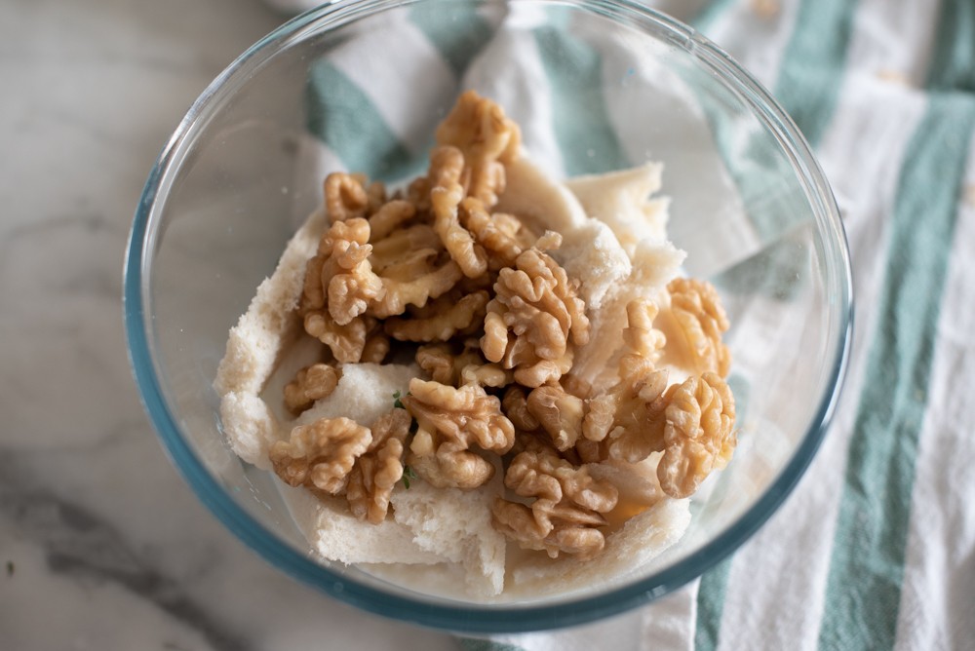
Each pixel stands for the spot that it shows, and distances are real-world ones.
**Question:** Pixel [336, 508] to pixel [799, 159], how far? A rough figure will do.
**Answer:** My estimate is 0.16 meters.

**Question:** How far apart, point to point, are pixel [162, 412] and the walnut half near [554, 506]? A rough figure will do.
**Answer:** I get 0.10 meters.

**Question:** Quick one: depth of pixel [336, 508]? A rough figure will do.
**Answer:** 0.36 meters or so.

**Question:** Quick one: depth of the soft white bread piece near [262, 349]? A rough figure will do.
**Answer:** Somewhere near 0.37 meters.

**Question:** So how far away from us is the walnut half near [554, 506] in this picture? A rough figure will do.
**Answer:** It's 0.35 meters away.

